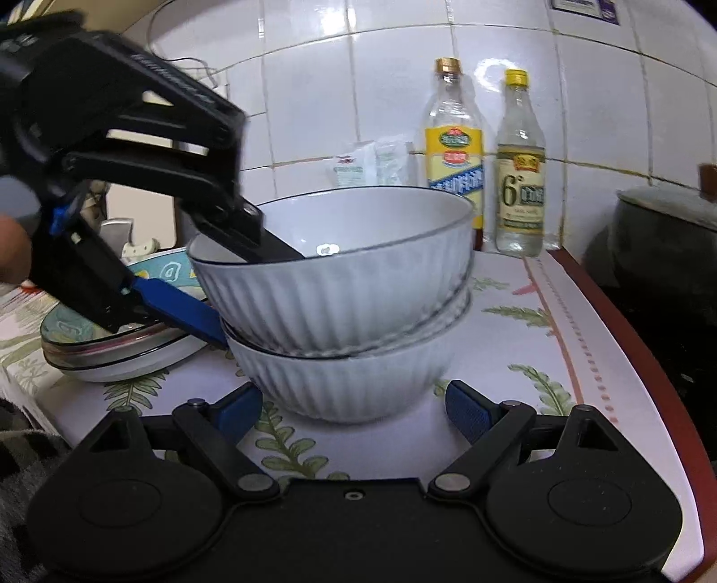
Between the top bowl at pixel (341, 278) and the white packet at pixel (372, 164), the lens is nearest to the top bowl.
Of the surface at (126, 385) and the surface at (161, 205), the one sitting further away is the surface at (161, 205).
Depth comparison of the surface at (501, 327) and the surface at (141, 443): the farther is the surface at (501, 327).
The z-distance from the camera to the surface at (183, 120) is 8.1 centimetres.
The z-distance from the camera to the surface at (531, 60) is 31.5 centimetres.
